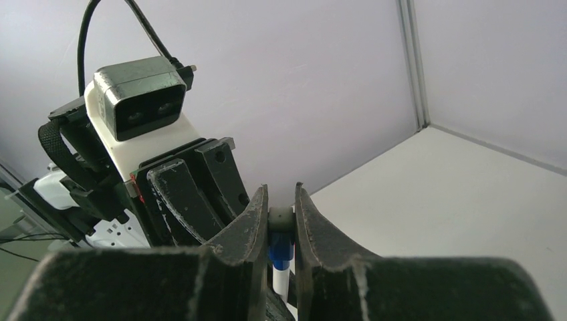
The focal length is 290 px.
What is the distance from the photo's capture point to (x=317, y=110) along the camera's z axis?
0.809 metres

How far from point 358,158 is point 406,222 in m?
0.334

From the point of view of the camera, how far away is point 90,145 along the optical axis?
22.2cm

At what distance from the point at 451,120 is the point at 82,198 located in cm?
89.9

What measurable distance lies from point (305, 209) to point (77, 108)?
193mm

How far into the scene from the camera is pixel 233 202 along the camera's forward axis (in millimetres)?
187

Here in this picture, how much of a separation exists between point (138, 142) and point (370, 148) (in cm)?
83.1

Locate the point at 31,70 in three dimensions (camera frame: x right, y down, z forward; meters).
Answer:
(-0.489, -0.174, 0.549)

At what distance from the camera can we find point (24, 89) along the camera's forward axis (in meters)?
0.556

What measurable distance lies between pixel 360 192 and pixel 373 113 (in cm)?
26.5

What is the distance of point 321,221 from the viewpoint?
98 mm

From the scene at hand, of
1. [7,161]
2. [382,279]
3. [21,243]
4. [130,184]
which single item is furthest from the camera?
[21,243]

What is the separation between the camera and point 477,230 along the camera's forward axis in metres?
0.551

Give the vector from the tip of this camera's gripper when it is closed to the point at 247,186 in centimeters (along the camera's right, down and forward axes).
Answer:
(-10.8, 5.6, 68.0)

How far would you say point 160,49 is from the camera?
0.183m

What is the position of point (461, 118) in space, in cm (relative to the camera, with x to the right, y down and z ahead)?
(49.2, -11.8, 80.1)

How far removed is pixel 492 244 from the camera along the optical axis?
51.8 centimetres

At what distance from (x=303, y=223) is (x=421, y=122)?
3.145 ft

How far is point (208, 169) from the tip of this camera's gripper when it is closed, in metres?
0.058

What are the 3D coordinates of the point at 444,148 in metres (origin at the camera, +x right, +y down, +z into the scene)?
(0.425, -0.032, 0.769)

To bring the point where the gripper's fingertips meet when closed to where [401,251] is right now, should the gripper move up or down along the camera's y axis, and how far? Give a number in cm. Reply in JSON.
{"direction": "down", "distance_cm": 16.4}

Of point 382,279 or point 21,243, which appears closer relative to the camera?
point 382,279

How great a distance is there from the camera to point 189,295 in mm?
31

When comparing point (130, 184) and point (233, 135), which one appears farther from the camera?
point (233, 135)

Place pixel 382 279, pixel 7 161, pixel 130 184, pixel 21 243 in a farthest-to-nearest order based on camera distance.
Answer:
1. pixel 21 243
2. pixel 7 161
3. pixel 130 184
4. pixel 382 279

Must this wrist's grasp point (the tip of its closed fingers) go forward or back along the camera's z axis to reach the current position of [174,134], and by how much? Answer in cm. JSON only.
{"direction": "forward", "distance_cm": 4.2}

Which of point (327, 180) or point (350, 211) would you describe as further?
point (327, 180)
